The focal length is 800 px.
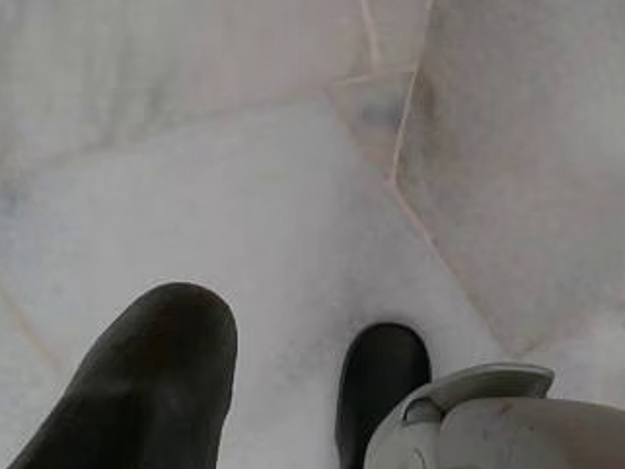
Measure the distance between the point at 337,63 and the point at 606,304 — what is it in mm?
286

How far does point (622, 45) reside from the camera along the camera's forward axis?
0.63m

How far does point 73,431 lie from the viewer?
69mm

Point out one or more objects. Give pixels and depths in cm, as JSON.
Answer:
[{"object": "floor", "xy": [61, 55], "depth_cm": 64.3}]

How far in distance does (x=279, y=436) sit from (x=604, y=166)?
1.102 ft

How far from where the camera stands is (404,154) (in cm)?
62.6

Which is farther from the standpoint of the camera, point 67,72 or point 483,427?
point 67,72

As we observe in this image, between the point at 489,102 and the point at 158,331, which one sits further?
the point at 489,102

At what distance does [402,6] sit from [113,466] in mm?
607

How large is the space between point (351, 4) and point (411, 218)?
0.568ft

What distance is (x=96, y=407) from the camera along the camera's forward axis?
0.238 feet

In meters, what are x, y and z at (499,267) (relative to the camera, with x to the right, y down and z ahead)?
(0.148, 0.027, 0.617)

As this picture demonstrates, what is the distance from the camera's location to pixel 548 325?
2.010 feet

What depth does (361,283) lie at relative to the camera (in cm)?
62.1

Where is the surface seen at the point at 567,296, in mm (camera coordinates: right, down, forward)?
(204, 50, 614)

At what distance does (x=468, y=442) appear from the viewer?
21.8 cm

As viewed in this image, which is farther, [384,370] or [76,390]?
[384,370]

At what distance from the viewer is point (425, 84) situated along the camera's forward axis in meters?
0.63
